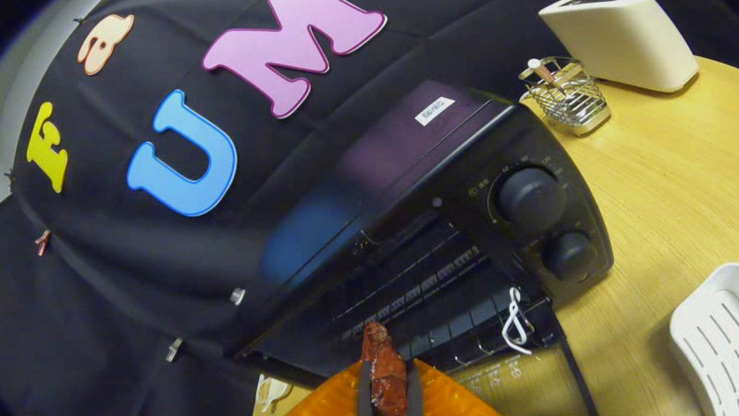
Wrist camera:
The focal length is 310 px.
range the back wall at (153, 266) to the black toaster oven at (469, 210): 92.1 centimeters
dist the surface at (165, 337) to the surface at (404, 57): 114.7 centimeters
depth reading for the back wall at (153, 266): 72.9 centimeters
line length the surface at (230, 72) to the surface at (513, 220): 70.1 centimeters
the black toaster oven at (469, 210) camera distance: 16.1 centimeters
